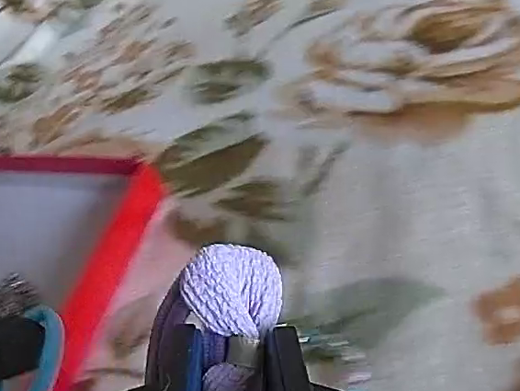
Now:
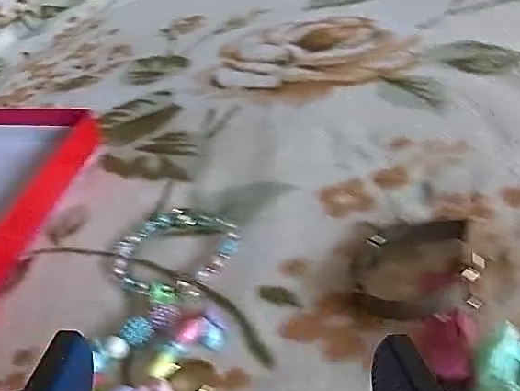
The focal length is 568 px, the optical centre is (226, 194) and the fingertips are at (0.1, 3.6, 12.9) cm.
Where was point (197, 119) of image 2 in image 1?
[290, 159]
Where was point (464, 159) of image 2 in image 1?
out of view
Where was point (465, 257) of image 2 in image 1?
out of view
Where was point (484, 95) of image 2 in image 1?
out of view
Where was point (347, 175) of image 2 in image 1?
[510, 270]
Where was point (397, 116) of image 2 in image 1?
out of view
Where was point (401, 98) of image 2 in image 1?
out of view
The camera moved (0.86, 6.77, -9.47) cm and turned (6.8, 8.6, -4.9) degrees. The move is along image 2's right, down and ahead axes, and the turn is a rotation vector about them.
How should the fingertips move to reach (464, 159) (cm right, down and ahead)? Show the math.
Same point in image 1: out of view, so can't triangulate
Depth ≈ 26.9 cm
Right of the camera ≈ 12.0 cm
Down from the camera ≈ -1.8 cm
From the fingertips = (right, down, depth) - fingertips = (12.0, -1.8, 26.9) - (0.1, 3.6, 12.9) = (11.9, -5.4, 14.0) cm
Between the fingers? no
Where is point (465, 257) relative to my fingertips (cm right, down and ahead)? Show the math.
Same point in image 1: out of view, so can't triangulate
Depth ≈ 22.6 cm
Right of the camera ≈ 10.2 cm
Down from the camera ≈ 2.7 cm
From the fingertips = (right, down, depth) - fingertips = (10.2, 2.7, 22.6) - (0.1, 3.6, 12.9) = (10.1, -0.9, 9.7) cm
Between the fingers? no
